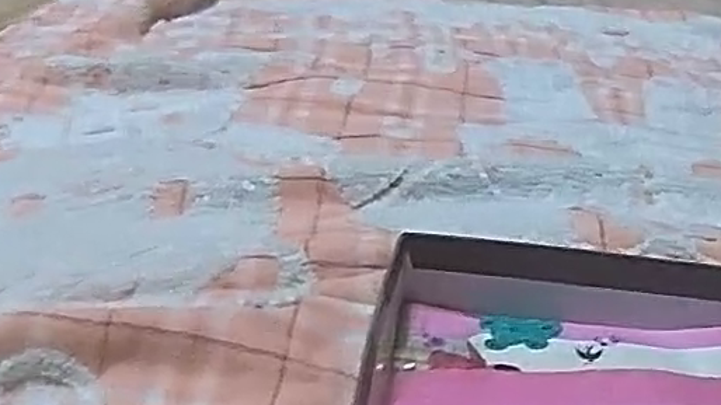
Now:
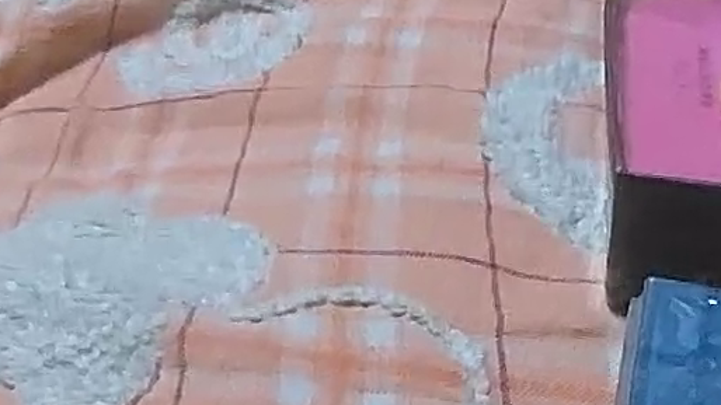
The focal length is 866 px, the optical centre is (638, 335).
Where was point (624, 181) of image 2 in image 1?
out of view
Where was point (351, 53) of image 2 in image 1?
out of view
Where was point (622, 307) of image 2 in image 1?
out of view
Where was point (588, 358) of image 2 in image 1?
out of view
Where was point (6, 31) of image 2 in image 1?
out of view
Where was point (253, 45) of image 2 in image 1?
out of view
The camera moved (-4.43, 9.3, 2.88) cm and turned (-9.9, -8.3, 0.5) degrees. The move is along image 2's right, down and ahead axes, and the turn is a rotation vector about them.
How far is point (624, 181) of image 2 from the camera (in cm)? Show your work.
Same point in image 1: out of view, so can't triangulate
Depth ≈ 18.6 cm
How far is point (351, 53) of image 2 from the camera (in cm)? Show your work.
Same point in image 1: out of view, so can't triangulate
Depth ≈ 27.8 cm
